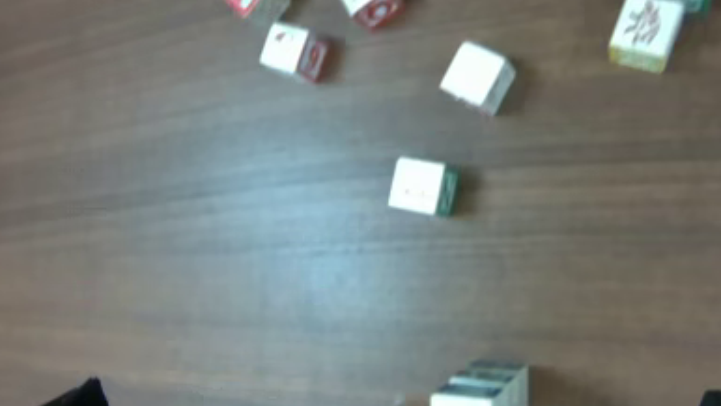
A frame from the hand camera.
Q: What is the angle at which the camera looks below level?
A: 64°.
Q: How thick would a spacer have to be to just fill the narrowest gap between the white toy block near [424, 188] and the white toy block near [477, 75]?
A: 3.8cm.
